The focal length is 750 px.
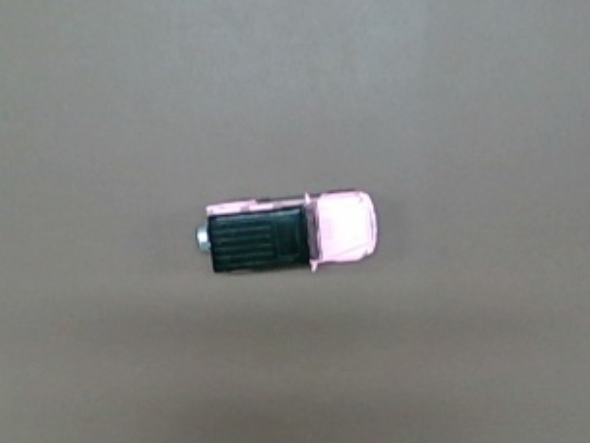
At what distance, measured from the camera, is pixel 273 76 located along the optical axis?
1.875 ft

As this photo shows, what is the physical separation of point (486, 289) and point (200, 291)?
0.737 feet

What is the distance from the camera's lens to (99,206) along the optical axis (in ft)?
1.924

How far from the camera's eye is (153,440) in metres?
0.605

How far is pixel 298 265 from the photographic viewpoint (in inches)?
21.60

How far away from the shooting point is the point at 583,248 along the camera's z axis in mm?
577

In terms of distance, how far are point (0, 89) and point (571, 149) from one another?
43.5cm

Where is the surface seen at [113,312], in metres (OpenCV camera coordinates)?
(-0.145, 0.073, 0.595)

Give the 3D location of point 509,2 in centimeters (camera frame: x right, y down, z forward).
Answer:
(15.7, -15.9, 56.0)

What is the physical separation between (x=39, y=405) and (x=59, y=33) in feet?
0.965

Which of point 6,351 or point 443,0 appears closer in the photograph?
point 443,0

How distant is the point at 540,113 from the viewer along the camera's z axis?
567mm

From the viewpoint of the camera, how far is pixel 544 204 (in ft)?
1.885

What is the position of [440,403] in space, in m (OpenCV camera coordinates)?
(0.117, 0.147, 0.594)

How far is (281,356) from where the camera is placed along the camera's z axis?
0.595 metres

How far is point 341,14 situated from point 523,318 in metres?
0.271

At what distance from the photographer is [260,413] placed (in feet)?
1.969

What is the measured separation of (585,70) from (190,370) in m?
0.380

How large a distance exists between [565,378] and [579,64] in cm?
24.2
